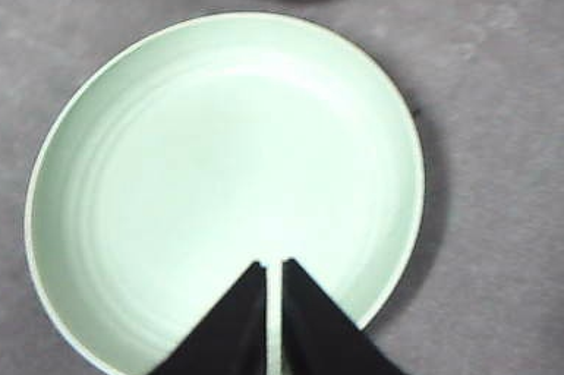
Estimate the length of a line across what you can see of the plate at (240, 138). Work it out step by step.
Real size: about 19.7 cm
Edges: (28, 196), (422, 200)
Size in pixels = sqrt((422 - 28)^2 + (200 - 196)^2) = 394 px
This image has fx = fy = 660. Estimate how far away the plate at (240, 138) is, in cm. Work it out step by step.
Distance from the camera = focal length * real size / size in pixels = 660 * 19.7 / 394 = 33.0 cm
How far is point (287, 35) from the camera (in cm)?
36.5
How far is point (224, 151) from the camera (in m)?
0.357
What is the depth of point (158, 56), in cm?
37.2
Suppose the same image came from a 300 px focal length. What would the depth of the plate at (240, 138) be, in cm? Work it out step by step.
Distance from the camera = focal length * real size / size in pixels = 300 * 19.7 / 394 = 15.0 cm
